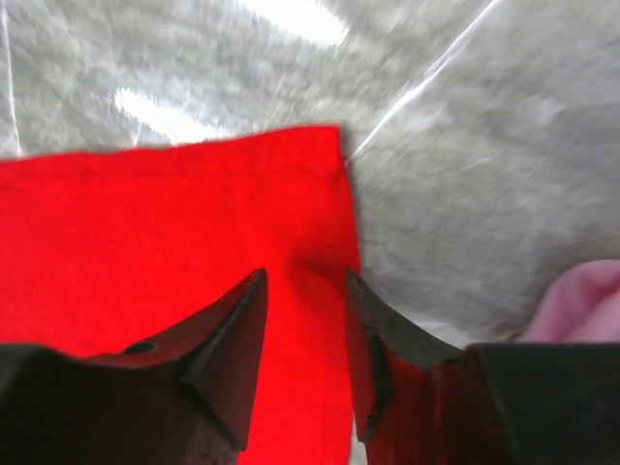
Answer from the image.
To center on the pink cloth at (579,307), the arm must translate right.
